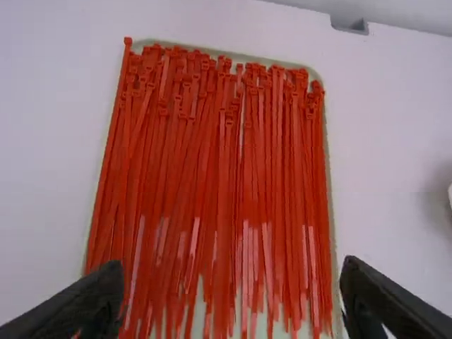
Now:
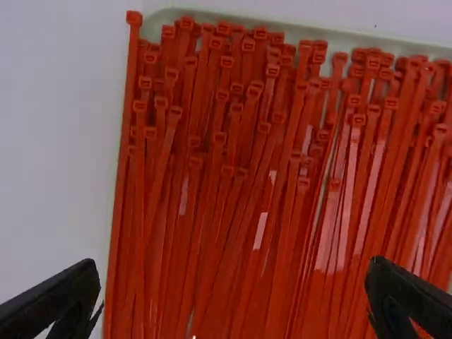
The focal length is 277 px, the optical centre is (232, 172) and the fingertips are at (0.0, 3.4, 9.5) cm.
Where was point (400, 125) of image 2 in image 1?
[275, 94]
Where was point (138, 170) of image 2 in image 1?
[127, 112]
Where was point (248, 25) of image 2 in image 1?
[190, 49]
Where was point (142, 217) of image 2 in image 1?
[128, 137]
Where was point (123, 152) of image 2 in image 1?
[117, 105]
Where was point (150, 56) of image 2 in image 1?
[136, 58]
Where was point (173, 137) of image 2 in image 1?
[149, 99]
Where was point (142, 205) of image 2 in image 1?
[128, 130]
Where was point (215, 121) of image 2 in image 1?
[174, 91]
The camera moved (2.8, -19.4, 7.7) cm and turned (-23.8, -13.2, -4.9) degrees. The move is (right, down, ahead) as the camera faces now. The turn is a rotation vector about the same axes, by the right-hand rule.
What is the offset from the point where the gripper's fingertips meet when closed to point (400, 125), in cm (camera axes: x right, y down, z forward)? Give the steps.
In image 1: (275, 94)
Lens distortion: small
Without the rotation = (275, 94) rotated by (23.8, 13.2, 4.9) degrees = (381, -62)
Parallax in y = -62 − 125 = -187 px
Pixels from centre = -62 − 172 = -234 px
Depth = (focal length × move down − pixels from centre × move ahead) ÷ parallax = (277 × (-19.4) − (-234) × 7.7) ÷ (-187) = (-5373.8 − (-1801.8)) ÷ (-187) = -3572 ÷ (-187) = 19.1 cm
Right of the camera = (x − centre x) × depth ÷ focal length = (400 − 232) × 19.1 ÷ 277 = 11.6 cm
Down from the camera = (y − centre y) × depth ÷ focal length = (125 − 172) × 19.1 ÷ 277 = -3.2 cm
Offset = (right, down, depth) − fingertips = (11.6, -3.2, 19.1) − (0.0, 3.4, 9.5) = (11.6, -6.6, 9.6) cm
Between the fingers? no
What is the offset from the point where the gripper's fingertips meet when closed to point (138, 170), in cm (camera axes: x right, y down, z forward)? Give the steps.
In image 1: (127, 112)
Lens distortion: small
Without the rotation = (127, 112) rotated by (23.8, 13.2, 4.9) degrees = (194, -29)
Parallax in y = -29 − 170 = -199 px
Pixels from centre = -29 − 172 = -201 px
Depth = (focal length × move down − pixels from centre × move ahead) ÷ parallax = (277 × (-19.4) − (-201) × 7.7) ÷ (-199) = (-5373.8 − (-1547.7)) ÷ (-199) = -3826.1 ÷ (-199) = 19.2 cm
Right of the camera = (x − centre x) × depth ÷ focal length = (138 − 232) × 19.2 ÷ 277 = -6.5 cm
Down from the camera = (y − centre y) × depth ÷ focal length = (170 − 172) × 19.2 ÷ 277 = -0.1 cm
Offset = (right, down, depth) − fingertips = (-6.5, -0.1, 19.2) − (0.0, 3.4, 9.5) = (-6.5, -3.5, 9.7) cm
Between the fingers? no
